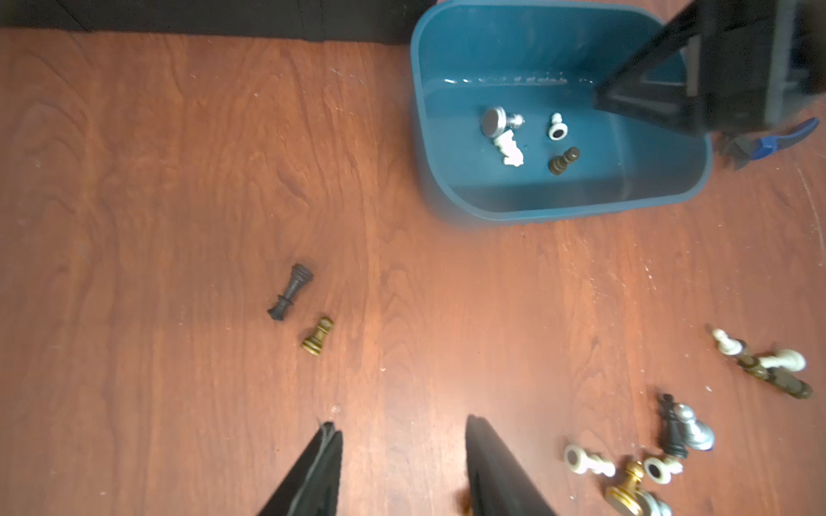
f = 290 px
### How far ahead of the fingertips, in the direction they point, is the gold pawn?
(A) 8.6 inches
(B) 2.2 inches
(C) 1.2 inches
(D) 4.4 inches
(D)

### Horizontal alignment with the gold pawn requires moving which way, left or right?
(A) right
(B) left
(B)

